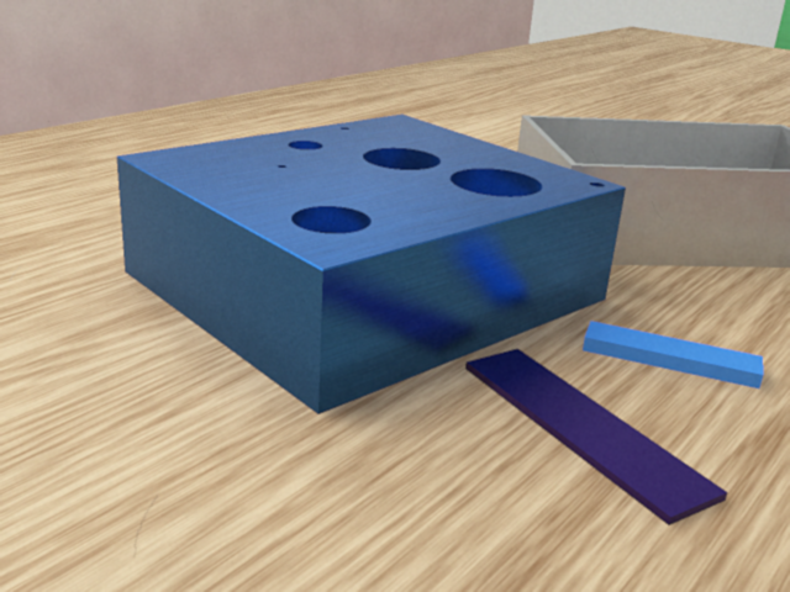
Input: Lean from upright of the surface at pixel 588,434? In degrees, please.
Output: approximately 90°
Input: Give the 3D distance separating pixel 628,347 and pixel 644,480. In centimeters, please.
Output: approximately 9cm
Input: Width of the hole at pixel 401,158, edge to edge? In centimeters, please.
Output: approximately 4cm
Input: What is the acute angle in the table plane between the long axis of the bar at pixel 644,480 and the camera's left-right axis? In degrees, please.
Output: approximately 58°
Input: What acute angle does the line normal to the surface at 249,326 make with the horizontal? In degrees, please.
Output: approximately 0°
